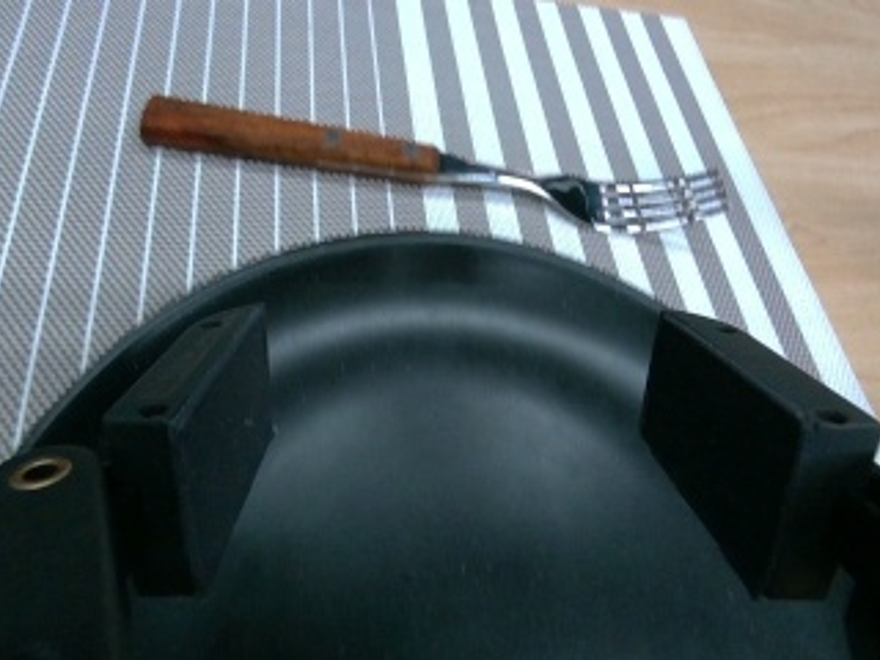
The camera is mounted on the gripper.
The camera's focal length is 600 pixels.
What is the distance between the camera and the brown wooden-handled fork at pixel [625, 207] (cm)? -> 22.4 cm
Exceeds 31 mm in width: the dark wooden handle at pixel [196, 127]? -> No
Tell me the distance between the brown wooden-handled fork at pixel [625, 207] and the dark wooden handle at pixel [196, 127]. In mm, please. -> 155 mm
